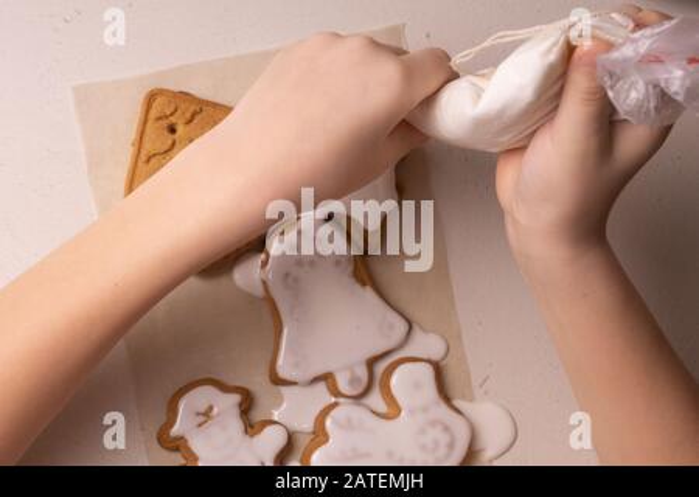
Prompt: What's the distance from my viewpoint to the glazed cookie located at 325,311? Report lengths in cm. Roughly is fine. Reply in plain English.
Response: The camera is separated from the glazed cookie located at 325,311 by 69 cm.

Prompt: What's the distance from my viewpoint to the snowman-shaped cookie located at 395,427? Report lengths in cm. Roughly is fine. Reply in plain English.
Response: The camera is separated from the snowman-shaped cookie located at 395,427 by 69 cm.

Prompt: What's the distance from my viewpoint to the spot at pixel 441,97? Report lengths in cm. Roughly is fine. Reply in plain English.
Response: The camera is separated from the spot at pixel 441,97 by 61 cm.

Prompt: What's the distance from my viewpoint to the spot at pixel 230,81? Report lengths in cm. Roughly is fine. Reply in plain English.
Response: The camera is separated from the spot at pixel 230,81 by 71 cm.

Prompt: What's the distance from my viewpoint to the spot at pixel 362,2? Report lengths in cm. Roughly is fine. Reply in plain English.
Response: The camera is separated from the spot at pixel 362,2 by 73 cm.

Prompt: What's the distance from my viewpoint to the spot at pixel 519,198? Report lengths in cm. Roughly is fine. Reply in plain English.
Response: The camera is separated from the spot at pixel 519,198 by 62 cm.

